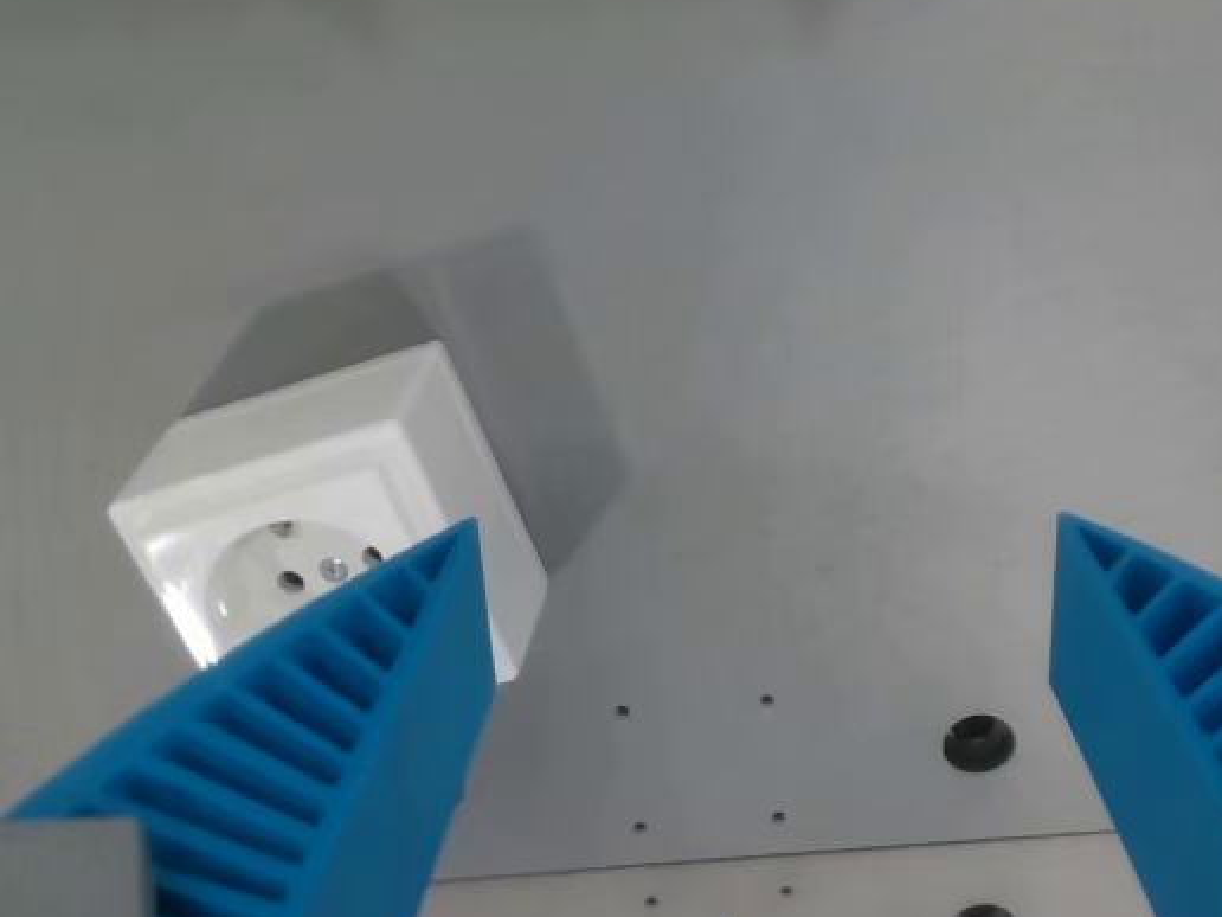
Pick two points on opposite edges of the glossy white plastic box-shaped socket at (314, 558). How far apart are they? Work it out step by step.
Physical size ~ 7.4 cm
Endpoints: (163, 606), (509, 498)
Size in pixels = sqrt((509 - 163)**2 + (606 - 498)**2) = 362 px
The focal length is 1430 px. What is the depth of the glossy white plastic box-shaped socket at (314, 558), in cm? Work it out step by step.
Distance = focal length * physical size / size in pixels = 1430 * 7.4 / 362 = 29.2 cm
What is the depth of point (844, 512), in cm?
33.3
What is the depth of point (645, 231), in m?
0.30
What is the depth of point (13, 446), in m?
0.32
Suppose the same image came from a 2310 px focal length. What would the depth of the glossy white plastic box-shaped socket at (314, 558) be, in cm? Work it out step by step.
Distance = focal length * physical size / size in pixels = 2310 * 7.4 / 362 = 47.2 cm
